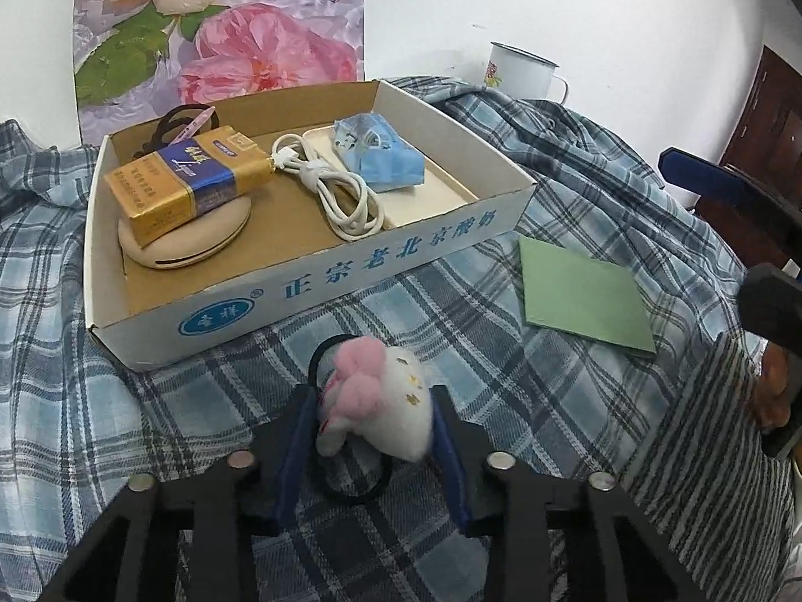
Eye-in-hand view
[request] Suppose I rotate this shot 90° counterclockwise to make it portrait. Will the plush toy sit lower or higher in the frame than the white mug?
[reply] lower
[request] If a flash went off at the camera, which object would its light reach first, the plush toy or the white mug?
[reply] the plush toy
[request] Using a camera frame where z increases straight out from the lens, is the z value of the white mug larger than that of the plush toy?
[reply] yes
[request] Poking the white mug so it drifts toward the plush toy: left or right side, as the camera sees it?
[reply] right
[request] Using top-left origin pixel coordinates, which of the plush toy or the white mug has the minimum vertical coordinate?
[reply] the white mug
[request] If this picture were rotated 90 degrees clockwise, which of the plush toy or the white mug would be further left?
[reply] the plush toy
